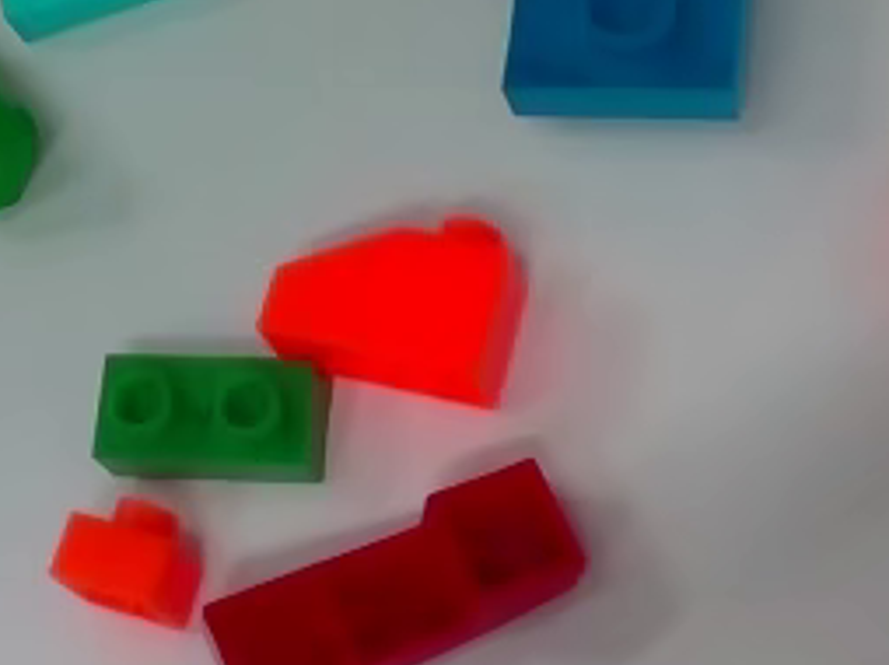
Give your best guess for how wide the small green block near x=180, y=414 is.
1.7 centimeters
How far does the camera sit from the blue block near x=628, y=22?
29.8 centimeters
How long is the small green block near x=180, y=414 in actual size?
3.2 centimeters
